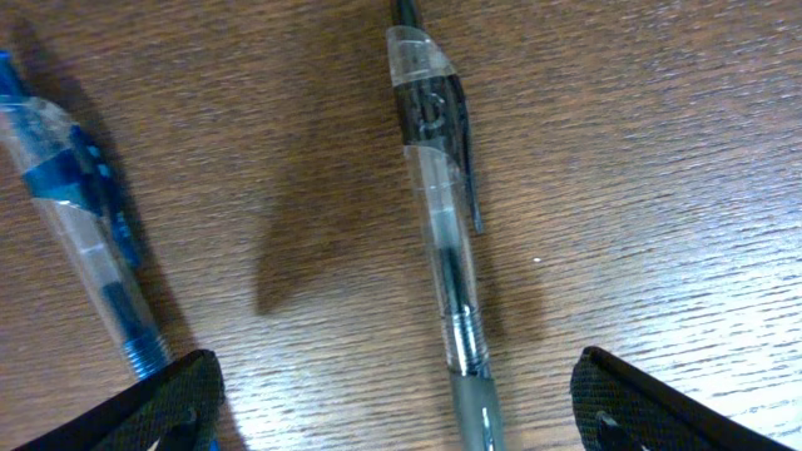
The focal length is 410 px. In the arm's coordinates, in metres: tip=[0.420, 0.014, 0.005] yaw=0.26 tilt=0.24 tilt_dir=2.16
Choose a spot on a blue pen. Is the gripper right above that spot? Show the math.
Blue pen: at (57, 155)
Where the gripper would land: (403, 338)
Offset right in the image ≈ -0.082 m
Offset up in the image ≈ 0.048 m
Image right, in the arm's axes = (cos(yaw), sin(yaw)) = (cos(0.26), sin(0.26)) = (0.966, 0.257)
Image up, in the arm's axes = (-sin(yaw), cos(yaw)) = (-0.257, 0.966)
Move = offset right × image right + offset up × image up = -0.082 × (0.966, 0.257) + 0.048 × (-0.257, 0.966) = (-0.092, 0.025) m
Goal = tip + move = (0.420, 0.014) + (-0.092, 0.025) = (0.328, 0.039) m
Distance to move = √((-0.092)² + 0.025²) = 0.095 m
Lined up (within 0.02 m)? 0.095 ≥ 0.02, so no
